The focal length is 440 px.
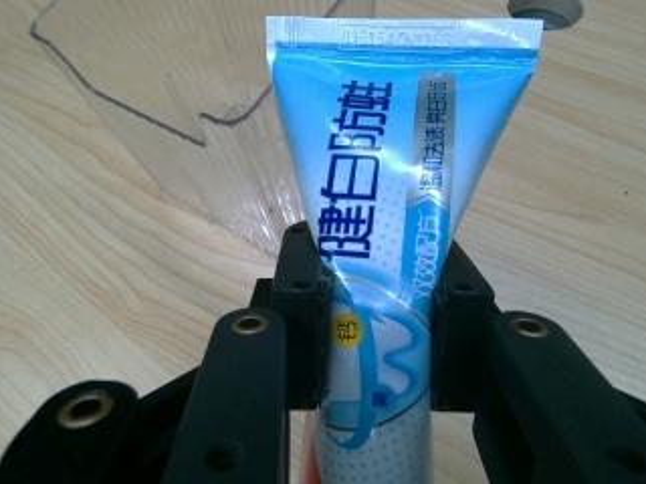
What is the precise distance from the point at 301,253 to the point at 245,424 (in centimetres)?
4.2

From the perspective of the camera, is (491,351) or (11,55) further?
(11,55)

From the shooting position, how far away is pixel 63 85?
1.031 feet

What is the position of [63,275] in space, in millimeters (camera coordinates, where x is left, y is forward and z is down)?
(141, 239, 18)

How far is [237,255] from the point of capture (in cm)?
23.3

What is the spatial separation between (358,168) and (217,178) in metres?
0.109

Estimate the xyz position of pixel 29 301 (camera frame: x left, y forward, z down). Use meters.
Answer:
(0.156, 0.234, 0.032)

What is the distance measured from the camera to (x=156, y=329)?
0.218 m

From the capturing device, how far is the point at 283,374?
2.42 inches

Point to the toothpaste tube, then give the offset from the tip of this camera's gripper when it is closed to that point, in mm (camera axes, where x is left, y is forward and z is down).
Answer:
[382, 251], offset (-1, -31, -5)

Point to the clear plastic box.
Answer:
[194,91]

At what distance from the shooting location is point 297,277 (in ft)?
0.263

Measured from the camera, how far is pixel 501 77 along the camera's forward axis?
0.273 ft

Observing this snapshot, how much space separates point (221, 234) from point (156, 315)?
0.053m

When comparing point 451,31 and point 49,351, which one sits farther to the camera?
point 49,351

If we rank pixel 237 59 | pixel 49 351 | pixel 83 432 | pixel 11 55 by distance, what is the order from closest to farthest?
pixel 83 432, pixel 49 351, pixel 237 59, pixel 11 55

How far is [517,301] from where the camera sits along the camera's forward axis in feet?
0.671

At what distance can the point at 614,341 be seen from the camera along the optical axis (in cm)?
19.1

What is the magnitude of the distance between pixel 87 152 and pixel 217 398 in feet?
0.897
